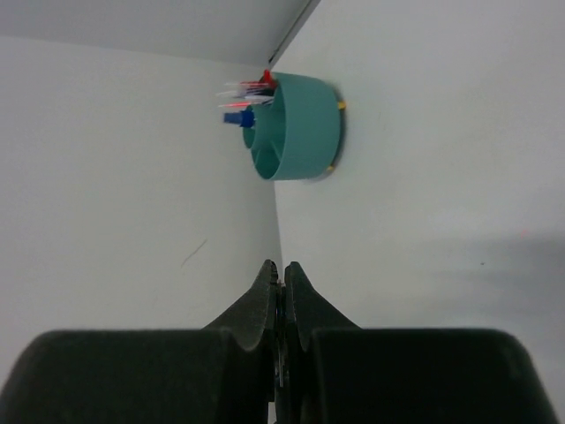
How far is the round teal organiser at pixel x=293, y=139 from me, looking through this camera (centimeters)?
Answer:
about 43.1 cm
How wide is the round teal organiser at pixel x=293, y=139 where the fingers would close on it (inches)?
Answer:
about 4.4 in
